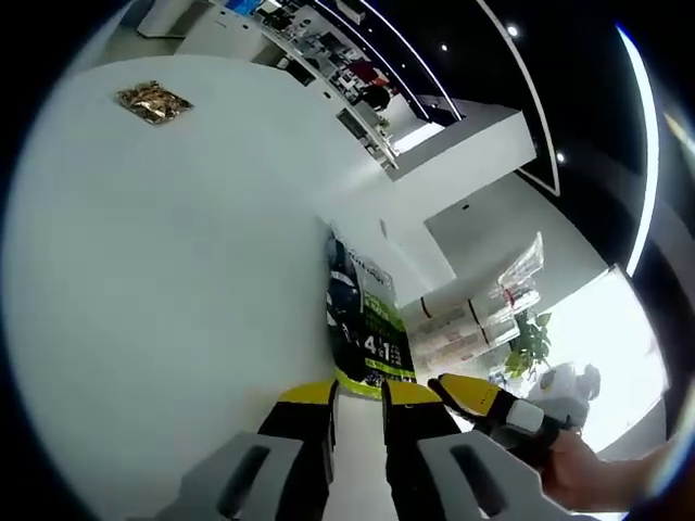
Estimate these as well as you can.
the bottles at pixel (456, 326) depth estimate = 0.21 meters
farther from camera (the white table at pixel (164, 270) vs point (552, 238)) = point (552, 238)
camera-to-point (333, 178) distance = 0.31 meters
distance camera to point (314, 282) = 0.16 meters
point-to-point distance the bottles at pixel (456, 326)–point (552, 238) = 3.03 meters
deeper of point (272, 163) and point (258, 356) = point (272, 163)
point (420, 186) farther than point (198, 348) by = 2.37 meters
